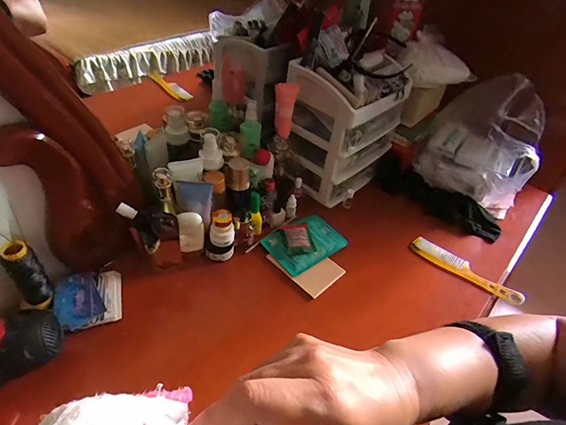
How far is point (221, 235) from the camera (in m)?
0.625
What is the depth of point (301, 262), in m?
0.703
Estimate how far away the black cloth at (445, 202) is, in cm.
82.5
